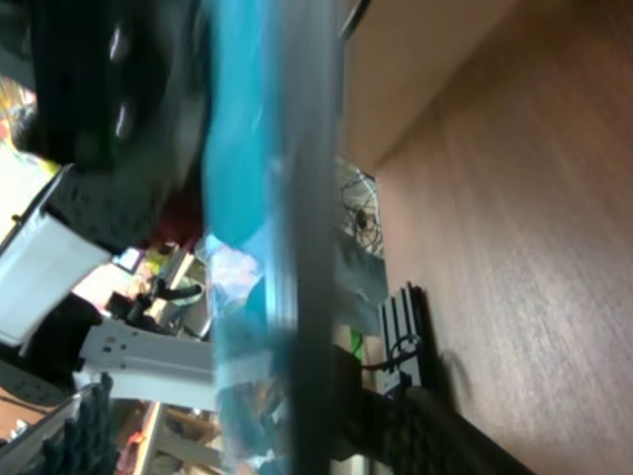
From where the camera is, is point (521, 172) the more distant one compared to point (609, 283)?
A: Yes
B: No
A
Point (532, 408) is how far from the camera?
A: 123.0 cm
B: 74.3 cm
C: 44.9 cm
C
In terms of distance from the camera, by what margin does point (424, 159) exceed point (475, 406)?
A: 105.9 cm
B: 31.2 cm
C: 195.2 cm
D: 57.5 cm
B
